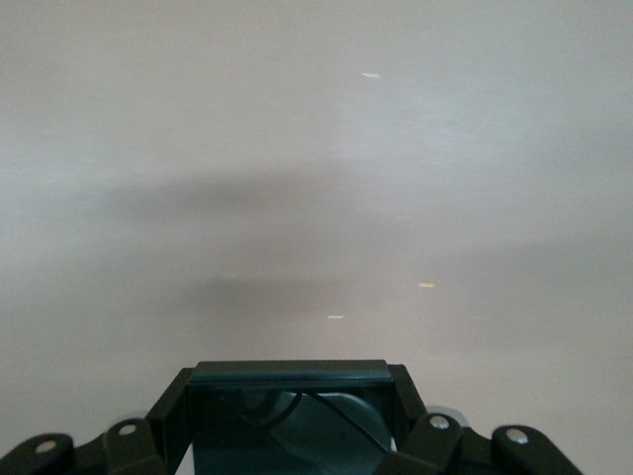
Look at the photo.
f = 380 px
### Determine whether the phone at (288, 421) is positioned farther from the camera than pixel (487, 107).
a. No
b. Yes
a. No

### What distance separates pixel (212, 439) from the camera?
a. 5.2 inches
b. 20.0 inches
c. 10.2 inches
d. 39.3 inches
a. 5.2 inches

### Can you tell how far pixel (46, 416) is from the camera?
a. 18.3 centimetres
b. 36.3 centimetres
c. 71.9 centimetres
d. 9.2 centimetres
b. 36.3 centimetres

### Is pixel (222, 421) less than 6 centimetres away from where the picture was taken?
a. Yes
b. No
b. No

